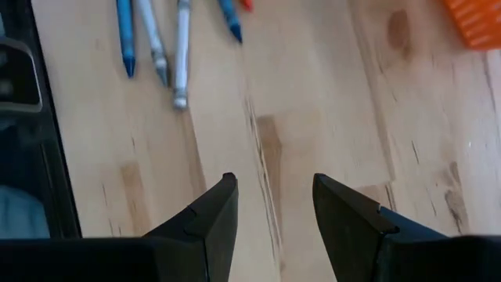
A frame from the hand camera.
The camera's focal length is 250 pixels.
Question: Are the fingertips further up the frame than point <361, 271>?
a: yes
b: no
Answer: a

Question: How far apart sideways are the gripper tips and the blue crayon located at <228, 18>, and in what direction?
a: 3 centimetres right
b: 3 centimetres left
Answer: b

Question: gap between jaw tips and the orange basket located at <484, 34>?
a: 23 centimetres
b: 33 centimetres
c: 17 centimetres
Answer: c

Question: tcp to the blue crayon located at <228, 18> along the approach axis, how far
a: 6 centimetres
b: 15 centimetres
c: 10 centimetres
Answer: c

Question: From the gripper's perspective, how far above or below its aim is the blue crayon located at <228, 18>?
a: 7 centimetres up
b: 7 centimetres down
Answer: a

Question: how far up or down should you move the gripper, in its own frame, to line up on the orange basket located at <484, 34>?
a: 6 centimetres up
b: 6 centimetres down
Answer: a

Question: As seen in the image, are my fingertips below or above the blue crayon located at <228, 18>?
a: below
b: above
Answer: a

